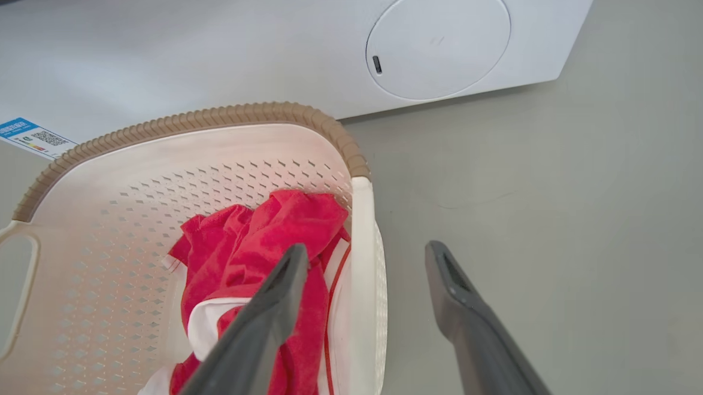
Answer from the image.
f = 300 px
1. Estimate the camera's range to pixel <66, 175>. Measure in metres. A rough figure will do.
0.23 metres.
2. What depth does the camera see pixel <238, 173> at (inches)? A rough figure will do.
Close to 10 inches.
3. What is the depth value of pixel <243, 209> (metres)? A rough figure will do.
I'd say 0.27 metres.
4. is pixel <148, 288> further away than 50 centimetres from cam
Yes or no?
No.
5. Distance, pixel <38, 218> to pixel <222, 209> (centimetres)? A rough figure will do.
My estimate is 14 centimetres.
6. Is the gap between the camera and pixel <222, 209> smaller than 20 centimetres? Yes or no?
No.
